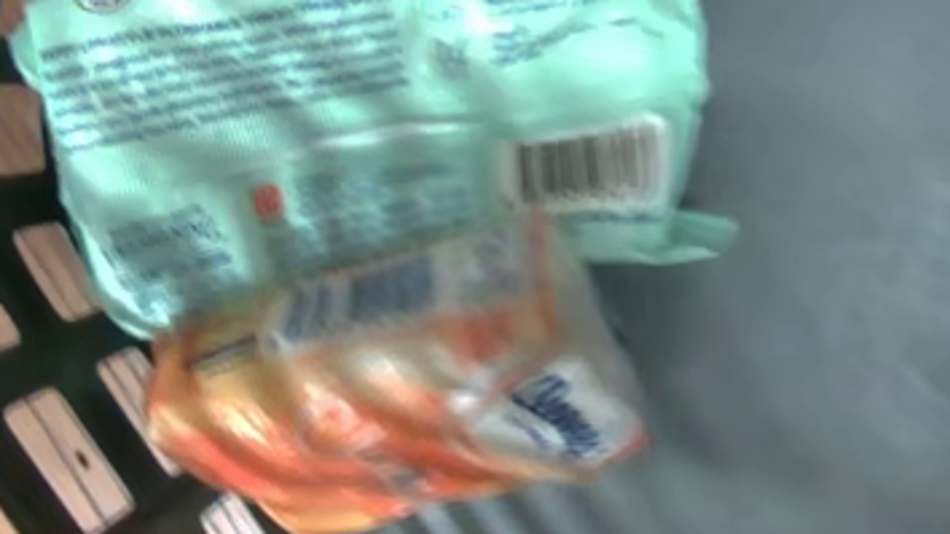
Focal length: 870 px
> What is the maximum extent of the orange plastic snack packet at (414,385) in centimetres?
Around 7.5cm long.
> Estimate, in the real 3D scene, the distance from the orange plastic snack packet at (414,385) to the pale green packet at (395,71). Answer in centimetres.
~5.4cm
